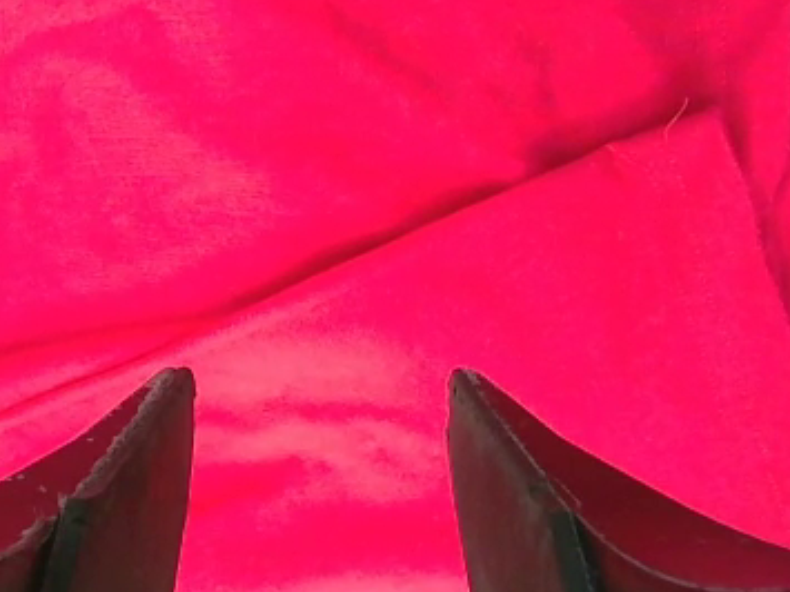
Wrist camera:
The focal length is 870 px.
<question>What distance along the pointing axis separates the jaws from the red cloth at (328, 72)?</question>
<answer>113 mm</answer>
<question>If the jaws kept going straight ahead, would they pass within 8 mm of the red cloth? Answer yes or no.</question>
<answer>no</answer>
